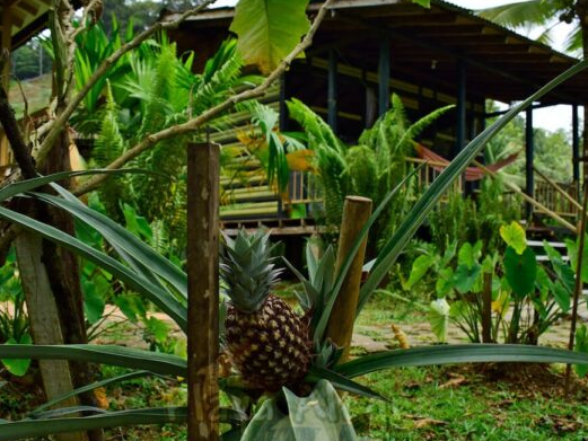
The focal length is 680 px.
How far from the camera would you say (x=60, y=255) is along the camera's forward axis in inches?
54.7

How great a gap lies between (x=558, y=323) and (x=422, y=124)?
324 cm

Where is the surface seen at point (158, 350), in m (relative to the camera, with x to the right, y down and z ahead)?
(-0.56, 0.54, 2.82)

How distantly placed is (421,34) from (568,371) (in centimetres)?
798

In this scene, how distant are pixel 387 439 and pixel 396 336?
49.9 inches

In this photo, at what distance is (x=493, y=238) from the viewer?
8.17m

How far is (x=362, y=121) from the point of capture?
14.9 m

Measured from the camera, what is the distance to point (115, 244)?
92 centimetres

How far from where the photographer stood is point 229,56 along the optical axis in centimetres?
690

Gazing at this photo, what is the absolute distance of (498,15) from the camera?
670 inches

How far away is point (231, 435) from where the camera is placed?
88cm

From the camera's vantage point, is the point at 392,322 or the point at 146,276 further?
the point at 392,322

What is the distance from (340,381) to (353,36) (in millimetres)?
9748

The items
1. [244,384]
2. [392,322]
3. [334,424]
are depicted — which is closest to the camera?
[334,424]

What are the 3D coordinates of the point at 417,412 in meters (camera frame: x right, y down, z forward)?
(0.50, 0.78, 2.76)

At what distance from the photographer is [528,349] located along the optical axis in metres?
0.81

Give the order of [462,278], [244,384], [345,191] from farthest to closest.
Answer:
[345,191] → [462,278] → [244,384]

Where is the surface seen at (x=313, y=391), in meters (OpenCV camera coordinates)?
(0.02, 0.21, 0.81)

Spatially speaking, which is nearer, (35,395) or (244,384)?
(244,384)

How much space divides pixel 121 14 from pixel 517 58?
33.9m

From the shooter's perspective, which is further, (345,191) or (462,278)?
(345,191)

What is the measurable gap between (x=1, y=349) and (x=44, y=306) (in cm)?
53

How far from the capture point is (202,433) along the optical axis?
0.79 metres
